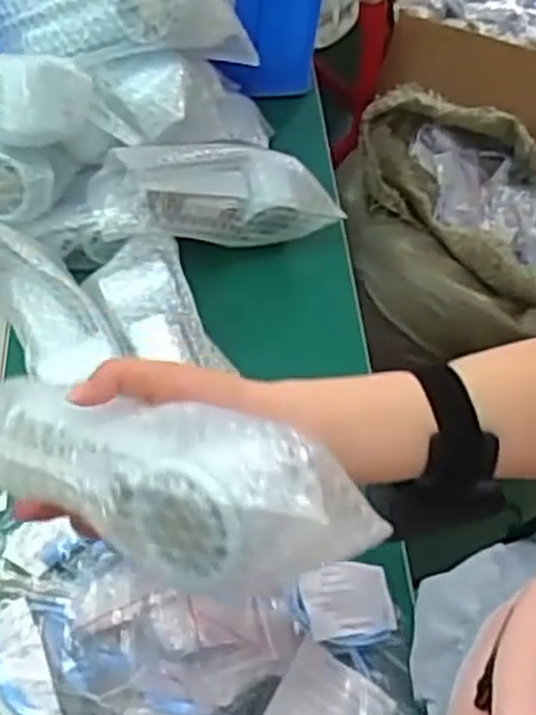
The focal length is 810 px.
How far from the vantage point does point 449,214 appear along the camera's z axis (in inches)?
49.60

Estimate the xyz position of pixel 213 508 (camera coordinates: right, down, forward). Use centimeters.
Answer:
(-2.2, 5.8, 32.0)

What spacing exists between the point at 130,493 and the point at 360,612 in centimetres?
27.2

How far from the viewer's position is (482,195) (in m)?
1.33

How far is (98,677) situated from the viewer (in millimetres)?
502

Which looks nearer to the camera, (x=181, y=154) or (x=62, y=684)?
(x=62, y=684)

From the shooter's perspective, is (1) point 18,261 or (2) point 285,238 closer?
(1) point 18,261

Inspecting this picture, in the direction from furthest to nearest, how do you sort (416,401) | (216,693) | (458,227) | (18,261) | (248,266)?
(458,227)
(248,266)
(18,261)
(216,693)
(416,401)

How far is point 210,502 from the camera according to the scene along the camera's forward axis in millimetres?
321

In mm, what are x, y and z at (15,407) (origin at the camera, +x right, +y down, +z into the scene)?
(-131, 26, 415)

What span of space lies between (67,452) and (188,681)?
0.20 m

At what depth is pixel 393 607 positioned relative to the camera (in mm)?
573

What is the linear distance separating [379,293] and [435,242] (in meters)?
0.11

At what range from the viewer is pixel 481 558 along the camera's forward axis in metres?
0.54

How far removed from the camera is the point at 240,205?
2.258ft

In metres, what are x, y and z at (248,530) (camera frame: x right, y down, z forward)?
(-0.008, 0.065, 0.316)

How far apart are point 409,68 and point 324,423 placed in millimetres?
1151

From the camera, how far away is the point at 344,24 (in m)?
1.28

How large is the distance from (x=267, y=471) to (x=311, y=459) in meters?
0.03

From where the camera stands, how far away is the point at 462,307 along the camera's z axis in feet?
3.93

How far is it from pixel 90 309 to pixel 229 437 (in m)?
0.29

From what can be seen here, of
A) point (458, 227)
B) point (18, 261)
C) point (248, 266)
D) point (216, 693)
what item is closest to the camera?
point (216, 693)

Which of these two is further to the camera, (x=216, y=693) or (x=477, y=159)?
(x=477, y=159)
